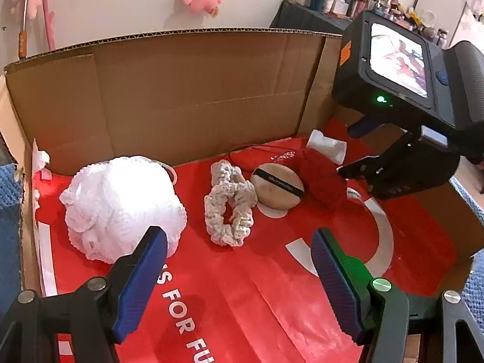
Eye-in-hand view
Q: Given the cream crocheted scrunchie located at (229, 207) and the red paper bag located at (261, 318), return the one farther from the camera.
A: The cream crocheted scrunchie
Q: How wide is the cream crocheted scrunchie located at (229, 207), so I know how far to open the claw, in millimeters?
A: 40 millimeters
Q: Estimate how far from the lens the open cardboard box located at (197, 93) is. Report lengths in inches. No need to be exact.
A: 8 inches
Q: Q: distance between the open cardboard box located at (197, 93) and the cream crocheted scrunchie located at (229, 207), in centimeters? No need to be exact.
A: 10 centimeters
